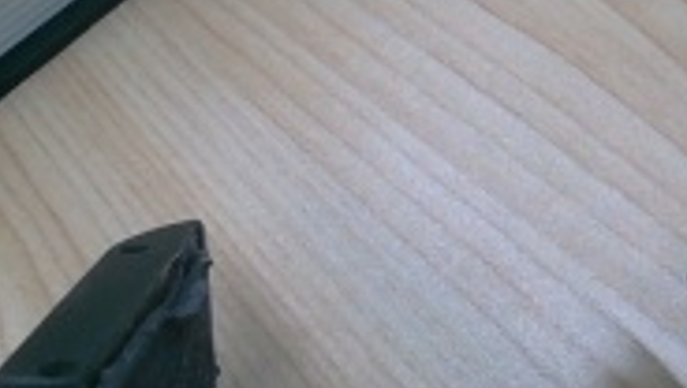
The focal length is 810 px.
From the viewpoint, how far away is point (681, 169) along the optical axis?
12.5 centimetres

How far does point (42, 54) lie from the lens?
133 millimetres

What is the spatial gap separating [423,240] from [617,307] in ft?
0.10

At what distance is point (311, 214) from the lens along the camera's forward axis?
0.12m

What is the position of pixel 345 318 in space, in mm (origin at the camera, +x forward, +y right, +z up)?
(112, 0, -17)

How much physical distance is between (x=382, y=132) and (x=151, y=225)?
0.124 ft

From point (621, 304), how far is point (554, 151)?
0.03 meters

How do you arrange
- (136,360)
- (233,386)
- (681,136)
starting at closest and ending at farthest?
(136,360)
(233,386)
(681,136)

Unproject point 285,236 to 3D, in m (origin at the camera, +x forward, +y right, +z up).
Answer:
(0.119, -0.008, -0.006)

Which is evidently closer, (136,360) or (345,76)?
(136,360)

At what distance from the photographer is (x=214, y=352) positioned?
0.353 feet

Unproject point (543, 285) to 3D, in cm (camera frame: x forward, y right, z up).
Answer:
(11.5, 2.9, -1.3)

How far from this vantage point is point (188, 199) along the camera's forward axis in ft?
0.40

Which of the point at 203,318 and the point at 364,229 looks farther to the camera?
the point at 364,229

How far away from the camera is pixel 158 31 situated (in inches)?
5.45

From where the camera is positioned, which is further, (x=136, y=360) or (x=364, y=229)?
(x=364, y=229)

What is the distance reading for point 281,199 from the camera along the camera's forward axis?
0.12 meters

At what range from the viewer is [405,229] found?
0.12 meters

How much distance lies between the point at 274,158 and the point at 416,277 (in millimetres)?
29

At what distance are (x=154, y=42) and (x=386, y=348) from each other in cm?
6.5

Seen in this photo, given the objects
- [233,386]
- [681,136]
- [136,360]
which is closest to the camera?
[136,360]

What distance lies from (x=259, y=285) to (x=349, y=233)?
0.049 ft

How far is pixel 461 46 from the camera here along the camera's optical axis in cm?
13.8
